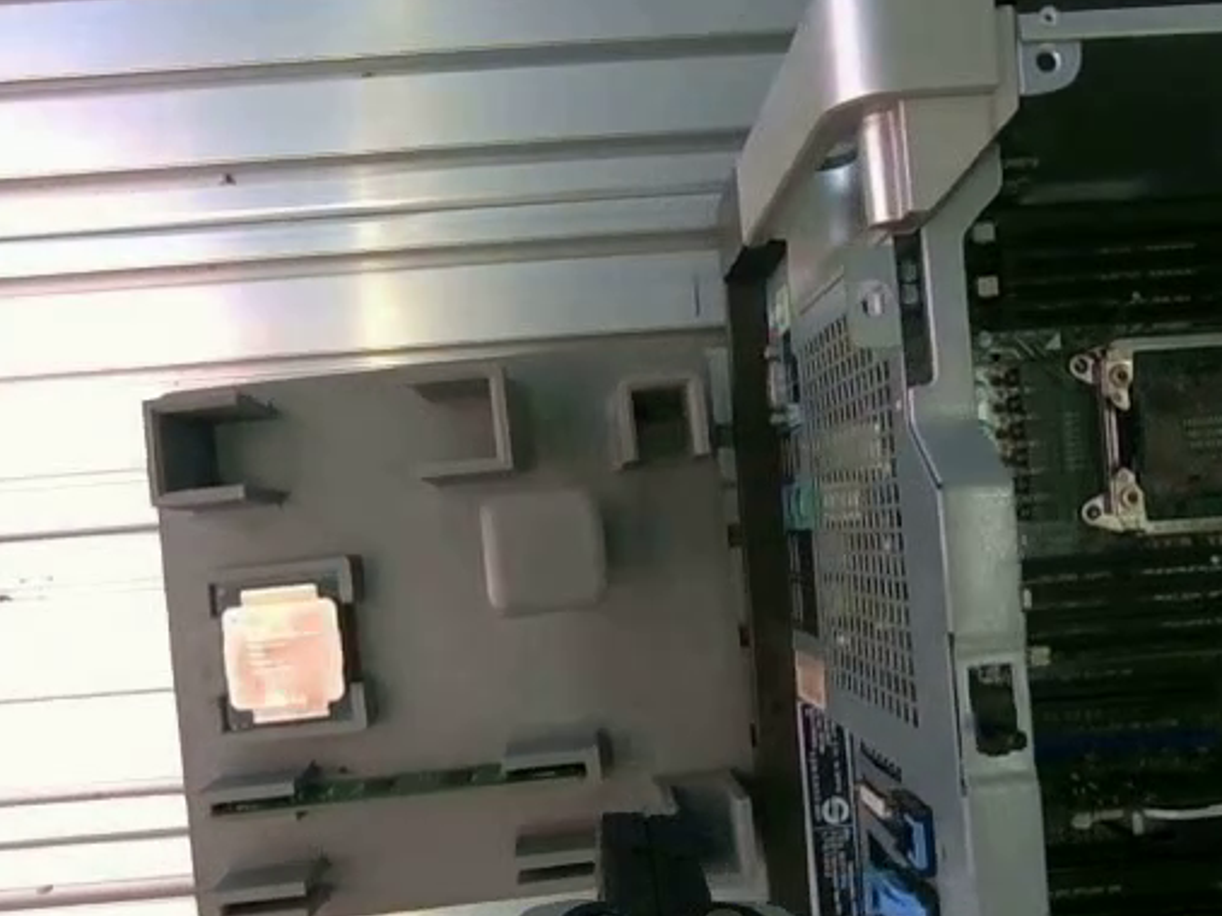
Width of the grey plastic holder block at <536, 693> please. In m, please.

0.217m

